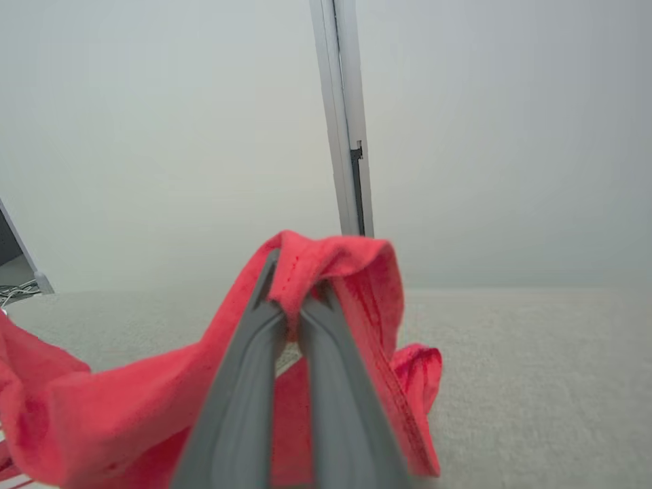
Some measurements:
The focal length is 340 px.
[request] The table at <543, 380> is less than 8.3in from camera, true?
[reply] No.
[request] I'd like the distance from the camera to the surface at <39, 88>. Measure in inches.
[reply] 26.7
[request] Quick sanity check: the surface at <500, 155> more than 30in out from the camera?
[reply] No.
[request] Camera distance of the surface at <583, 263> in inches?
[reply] 24.6
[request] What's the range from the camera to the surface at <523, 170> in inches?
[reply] 22.6
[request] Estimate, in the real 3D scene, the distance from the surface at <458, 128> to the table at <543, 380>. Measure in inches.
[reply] 16.7
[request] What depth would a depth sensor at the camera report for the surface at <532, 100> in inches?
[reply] 20.7
